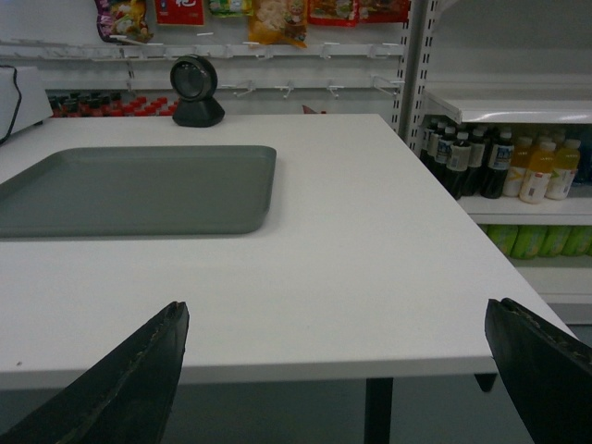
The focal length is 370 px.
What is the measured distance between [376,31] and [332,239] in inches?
40.68

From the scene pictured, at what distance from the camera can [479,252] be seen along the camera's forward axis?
37.1cm

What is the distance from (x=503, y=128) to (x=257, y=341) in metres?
1.16

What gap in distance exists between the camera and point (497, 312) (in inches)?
3.78

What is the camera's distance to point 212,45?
3.844 feet

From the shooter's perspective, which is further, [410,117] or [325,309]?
[410,117]

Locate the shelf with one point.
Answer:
[513, 109]

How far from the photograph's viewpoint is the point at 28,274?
34.0 cm

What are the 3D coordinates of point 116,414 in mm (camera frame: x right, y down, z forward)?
(-34, 34, 67)

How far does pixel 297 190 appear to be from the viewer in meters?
0.51

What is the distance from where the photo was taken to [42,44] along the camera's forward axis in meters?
1.16

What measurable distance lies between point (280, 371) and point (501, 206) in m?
1.11

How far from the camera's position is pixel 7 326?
284mm

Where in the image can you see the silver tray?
(139,189)

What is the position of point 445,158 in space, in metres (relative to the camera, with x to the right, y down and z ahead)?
(0.451, -0.221, 1.165)

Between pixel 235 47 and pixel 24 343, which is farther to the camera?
pixel 235 47

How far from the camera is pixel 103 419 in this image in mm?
63

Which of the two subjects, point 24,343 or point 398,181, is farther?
point 398,181

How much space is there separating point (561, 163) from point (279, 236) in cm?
112.1
